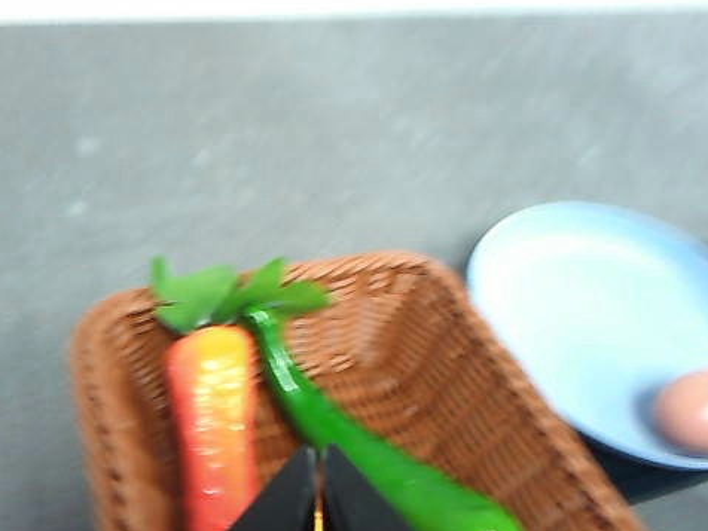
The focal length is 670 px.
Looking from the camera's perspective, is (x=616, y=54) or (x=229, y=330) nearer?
(x=229, y=330)

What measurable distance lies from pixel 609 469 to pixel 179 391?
0.235 metres

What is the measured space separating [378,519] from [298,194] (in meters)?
0.427

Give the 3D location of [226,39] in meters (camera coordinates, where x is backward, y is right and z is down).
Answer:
(-0.672, -0.125, -0.221)

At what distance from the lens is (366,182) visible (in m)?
0.535

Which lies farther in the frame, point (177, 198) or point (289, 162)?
point (289, 162)

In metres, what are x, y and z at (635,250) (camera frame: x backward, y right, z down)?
(-0.507, 0.206, -0.010)

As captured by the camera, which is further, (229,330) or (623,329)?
(623,329)

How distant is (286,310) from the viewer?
0.332 metres

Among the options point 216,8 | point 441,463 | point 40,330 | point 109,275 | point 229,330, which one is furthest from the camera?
point 216,8

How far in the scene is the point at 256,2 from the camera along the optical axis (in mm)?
706

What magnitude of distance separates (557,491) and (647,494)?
0.099m

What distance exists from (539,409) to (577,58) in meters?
0.583

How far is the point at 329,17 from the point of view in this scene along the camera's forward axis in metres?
0.749

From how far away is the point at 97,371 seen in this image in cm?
27.7

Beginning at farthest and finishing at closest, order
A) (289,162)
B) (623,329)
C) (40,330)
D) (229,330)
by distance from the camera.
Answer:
(289,162)
(623,329)
(40,330)
(229,330)

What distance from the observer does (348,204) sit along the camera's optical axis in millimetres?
511

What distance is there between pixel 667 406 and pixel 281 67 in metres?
0.448

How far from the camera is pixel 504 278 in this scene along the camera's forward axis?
46.1 centimetres

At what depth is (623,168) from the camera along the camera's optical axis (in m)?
0.620

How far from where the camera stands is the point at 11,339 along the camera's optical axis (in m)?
0.363

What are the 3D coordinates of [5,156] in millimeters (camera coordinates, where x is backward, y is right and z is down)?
(-479, -248, -77)

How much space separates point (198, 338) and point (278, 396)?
5.3 cm
